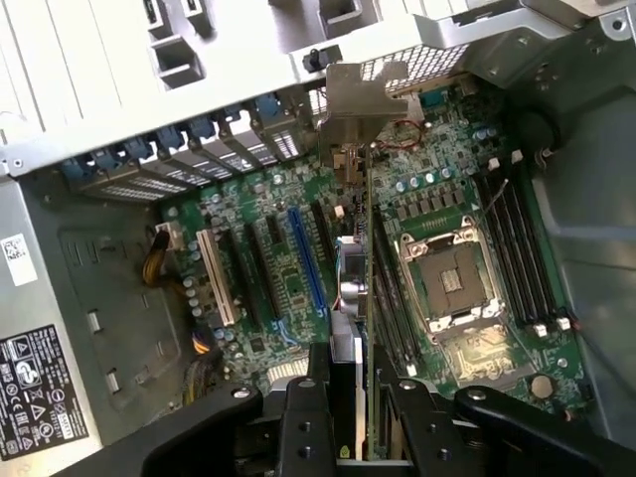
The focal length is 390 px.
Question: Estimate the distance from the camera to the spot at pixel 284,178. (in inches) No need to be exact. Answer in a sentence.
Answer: The camera sees the spot at pixel 284,178 at a depth of 14in.

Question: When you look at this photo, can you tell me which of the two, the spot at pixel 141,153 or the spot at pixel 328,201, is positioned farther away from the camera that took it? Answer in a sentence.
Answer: Measured from the camera, the farther of the spot at pixel 141,153 and the spot at pixel 328,201 is the spot at pixel 328,201.

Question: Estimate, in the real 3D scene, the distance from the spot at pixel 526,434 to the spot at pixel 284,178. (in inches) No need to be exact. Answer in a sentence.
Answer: The distance of the spot at pixel 526,434 from the spot at pixel 284,178 is about 11in.

